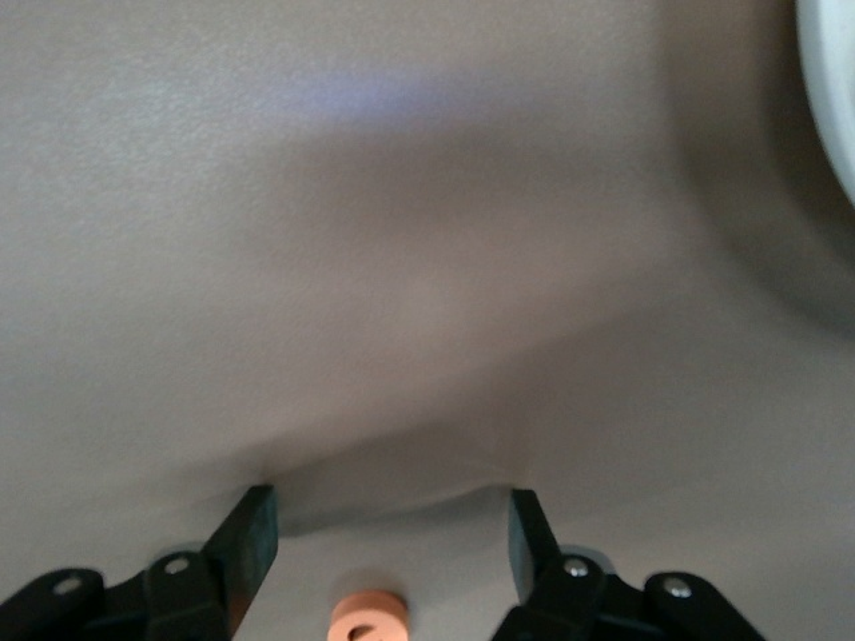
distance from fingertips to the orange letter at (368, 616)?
roughly 1.3 in
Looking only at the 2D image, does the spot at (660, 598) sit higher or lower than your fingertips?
lower
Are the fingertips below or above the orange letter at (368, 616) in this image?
above
